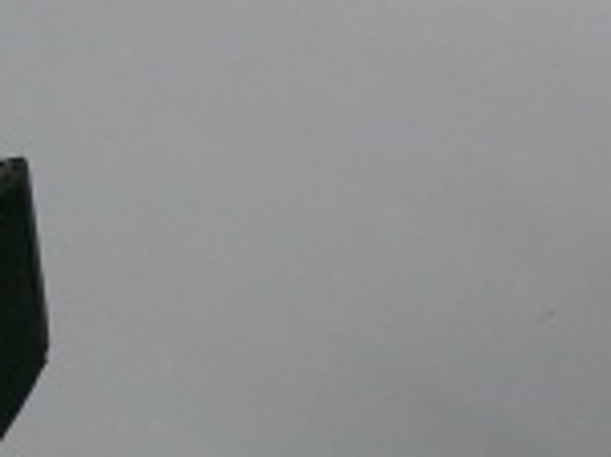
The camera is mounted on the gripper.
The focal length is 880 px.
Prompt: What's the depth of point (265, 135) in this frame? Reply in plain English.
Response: Relative to the camera, point (265, 135) sits at a depth of 310 millimetres.

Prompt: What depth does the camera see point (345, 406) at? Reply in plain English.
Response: Point (345, 406) appears at a camera distance of 240 millimetres.

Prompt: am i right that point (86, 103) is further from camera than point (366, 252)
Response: Yes.

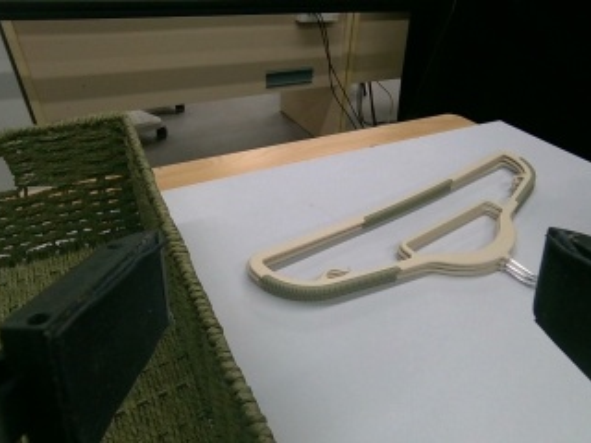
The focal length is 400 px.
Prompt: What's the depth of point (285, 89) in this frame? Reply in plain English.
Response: Relative to the camera, point (285, 89) sits at a depth of 1630 millimetres.

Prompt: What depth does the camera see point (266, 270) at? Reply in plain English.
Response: Point (266, 270) appears at a camera distance of 347 millimetres.

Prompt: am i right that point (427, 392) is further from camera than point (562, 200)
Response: No.

